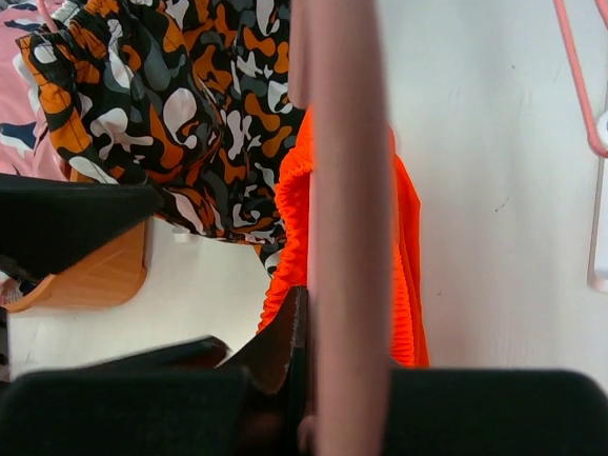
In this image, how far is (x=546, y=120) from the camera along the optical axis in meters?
0.503

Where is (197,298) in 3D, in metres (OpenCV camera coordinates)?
(-0.145, 0.096, 0.563)

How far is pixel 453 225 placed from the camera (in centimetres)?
49.8

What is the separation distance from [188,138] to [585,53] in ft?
1.648

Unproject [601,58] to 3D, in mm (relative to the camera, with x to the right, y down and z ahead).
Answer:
(373, -212, 506)

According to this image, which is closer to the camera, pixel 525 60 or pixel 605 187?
pixel 605 187

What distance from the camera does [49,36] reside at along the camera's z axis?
0.820 ft

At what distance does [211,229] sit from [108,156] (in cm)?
13.1

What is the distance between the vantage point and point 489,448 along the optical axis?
0.094 ft

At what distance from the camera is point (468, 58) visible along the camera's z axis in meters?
0.555

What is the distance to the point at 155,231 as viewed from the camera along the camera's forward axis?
0.609 meters

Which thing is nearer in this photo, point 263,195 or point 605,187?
point 605,187

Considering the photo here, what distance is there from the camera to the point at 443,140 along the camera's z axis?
0.532 meters

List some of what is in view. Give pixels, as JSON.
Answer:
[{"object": "shorts", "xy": [403, 290]}]

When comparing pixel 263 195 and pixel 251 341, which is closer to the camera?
pixel 251 341

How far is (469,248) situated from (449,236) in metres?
0.027

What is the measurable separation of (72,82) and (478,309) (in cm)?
44.0

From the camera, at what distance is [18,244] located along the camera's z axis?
19.1 centimetres
